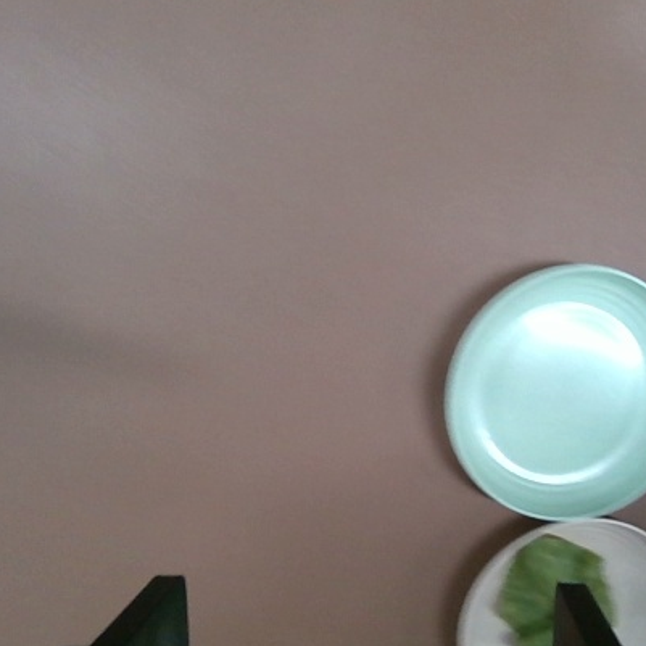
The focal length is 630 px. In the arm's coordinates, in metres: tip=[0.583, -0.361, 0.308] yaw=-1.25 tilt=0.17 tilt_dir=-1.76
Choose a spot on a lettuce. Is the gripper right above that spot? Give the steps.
Lettuce: pixel (540, 580)
Spot straight below the gripper: (334, 389)
Offset right in the picture ≈ 0.155 m
Offset up in the picture ≈ -0.160 m
Picture right, in the arm's axes = (cos(yaw), sin(yaw)) = (cos(-1.25), sin(-1.25)) = (0.315, -0.949)
Picture up, in the arm's axes = (-sin(yaw), cos(yaw)) = (0.949, 0.315)
Move = offset right × picture right + offset up × picture up = 0.155 × (0.315, -0.949) + (-0.160) × (0.949, 0.315) = (-0.103, -0.197) m
New position = tip + move = (0.583, -0.361) + (-0.103, -0.197) = (0.480, -0.558) m
Length of the move = √((-0.103)² + (-0.197)²) = 0.222 m
Lined up (within 0.02 m)? 0.222 ≥ 0.02, so no
